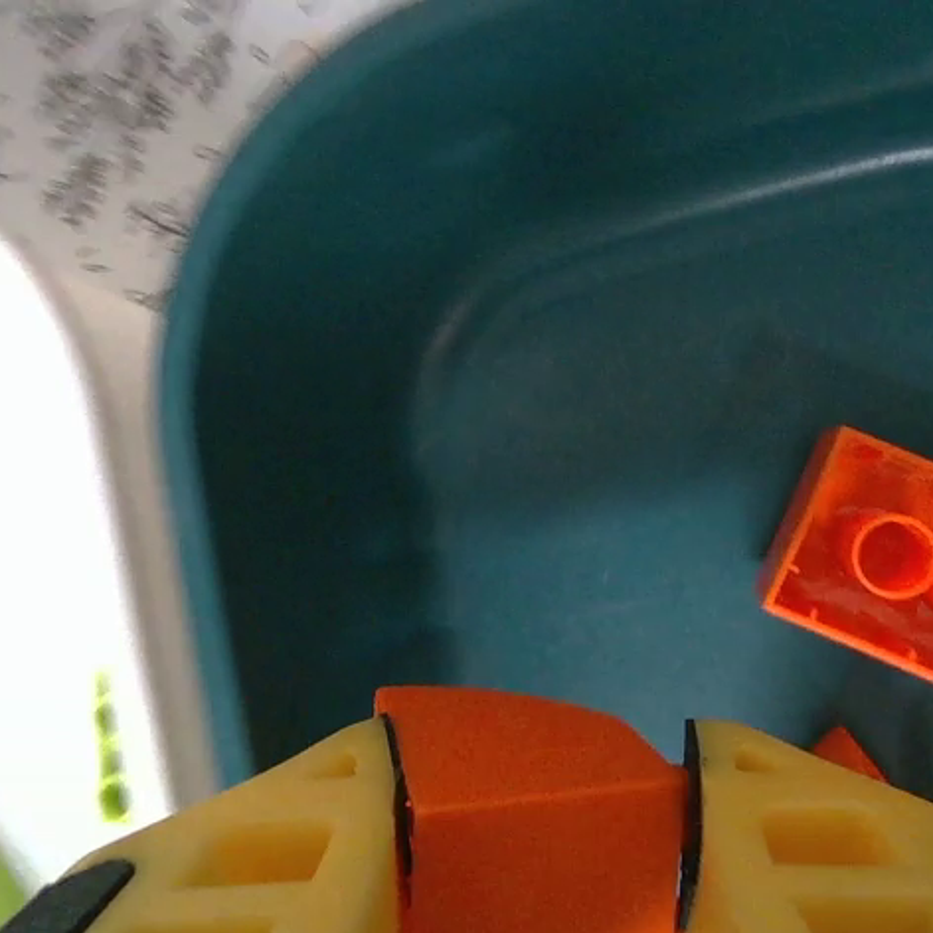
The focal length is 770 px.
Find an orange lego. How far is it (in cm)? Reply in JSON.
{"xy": [544, 839], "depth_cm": 7.5}
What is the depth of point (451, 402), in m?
0.15
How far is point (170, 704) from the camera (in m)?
0.10
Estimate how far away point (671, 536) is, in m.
0.15
